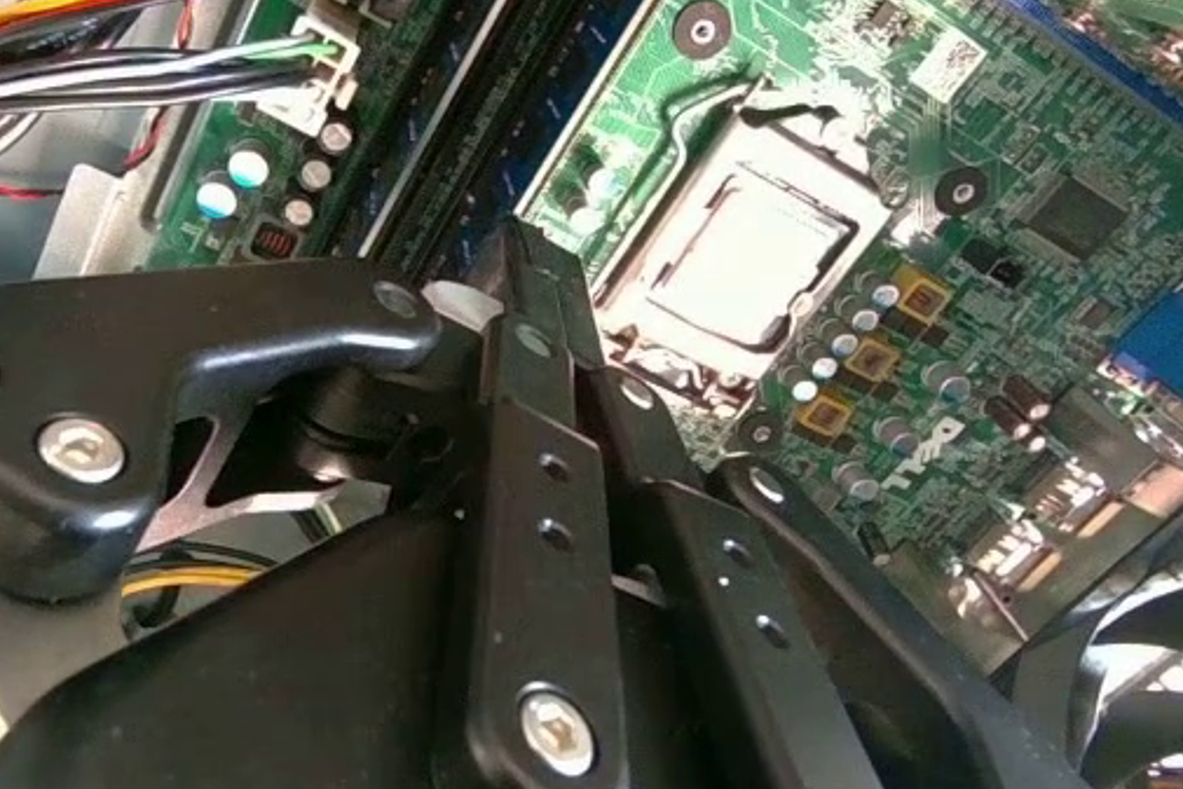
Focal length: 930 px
Width across the processor socket @ [769, 221], please. [meters]
0.056 m

